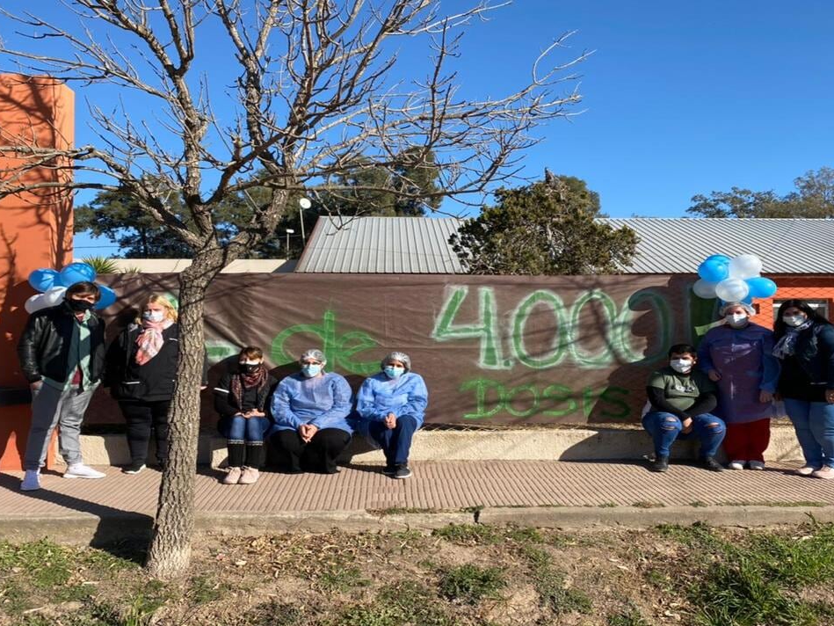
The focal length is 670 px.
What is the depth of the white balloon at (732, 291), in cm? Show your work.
Opposite edges: (714, 290), (749, 290)
Actual size: about 30.5 cm
Apparent size = 749 - 714 = 35 px
Distance from the camera = focal length * actual size / apparent size = 670 * 30.5 / 35 = 583.9 cm
